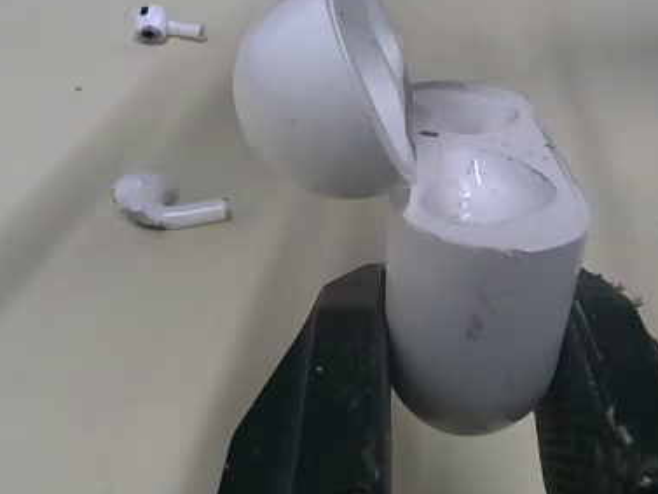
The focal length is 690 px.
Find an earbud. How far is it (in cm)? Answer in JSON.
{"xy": [152, 28], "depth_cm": 25.0}
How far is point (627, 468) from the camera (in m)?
0.060
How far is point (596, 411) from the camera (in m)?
0.065
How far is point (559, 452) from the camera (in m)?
0.074
